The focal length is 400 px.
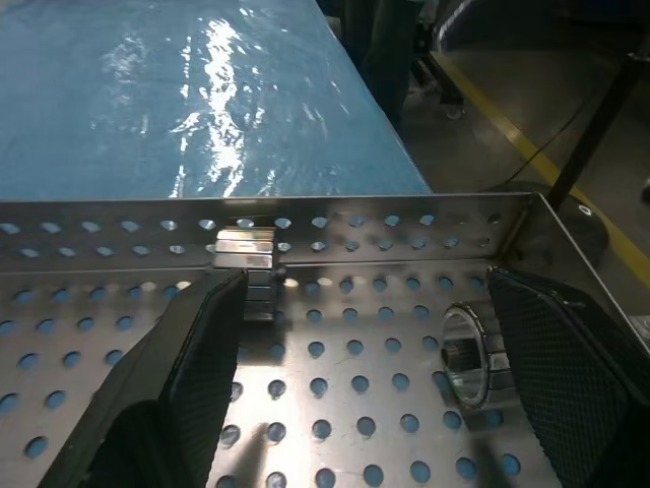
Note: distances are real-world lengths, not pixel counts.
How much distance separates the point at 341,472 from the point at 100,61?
343 mm

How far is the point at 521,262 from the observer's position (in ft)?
0.55

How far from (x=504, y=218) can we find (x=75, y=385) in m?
0.17

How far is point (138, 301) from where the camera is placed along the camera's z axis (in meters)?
0.16

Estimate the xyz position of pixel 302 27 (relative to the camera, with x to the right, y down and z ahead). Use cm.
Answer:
(-1.9, -20.2, 36.4)

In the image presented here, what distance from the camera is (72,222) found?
153mm

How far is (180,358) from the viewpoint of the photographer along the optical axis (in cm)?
6.5

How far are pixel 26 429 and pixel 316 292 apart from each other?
0.348 ft

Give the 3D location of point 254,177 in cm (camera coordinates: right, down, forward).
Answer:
(-3.6, -3.7, 21.0)

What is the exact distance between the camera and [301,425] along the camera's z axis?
129 millimetres

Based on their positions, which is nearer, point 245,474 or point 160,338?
point 160,338

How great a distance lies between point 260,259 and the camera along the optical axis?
14.8 cm

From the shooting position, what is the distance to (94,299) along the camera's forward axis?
0.515ft

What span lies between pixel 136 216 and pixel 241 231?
40mm

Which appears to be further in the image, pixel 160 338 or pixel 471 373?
pixel 471 373

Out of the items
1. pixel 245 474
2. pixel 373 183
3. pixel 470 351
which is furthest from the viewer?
pixel 373 183

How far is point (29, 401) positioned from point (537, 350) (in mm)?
152

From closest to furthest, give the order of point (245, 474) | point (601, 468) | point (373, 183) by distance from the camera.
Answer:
point (601, 468) < point (245, 474) < point (373, 183)

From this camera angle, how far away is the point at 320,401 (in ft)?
0.44

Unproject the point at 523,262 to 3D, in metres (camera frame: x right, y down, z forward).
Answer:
(0.084, 0.006, 0.166)

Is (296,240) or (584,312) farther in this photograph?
(296,240)

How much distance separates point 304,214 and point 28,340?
0.11m

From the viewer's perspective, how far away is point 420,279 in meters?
0.17
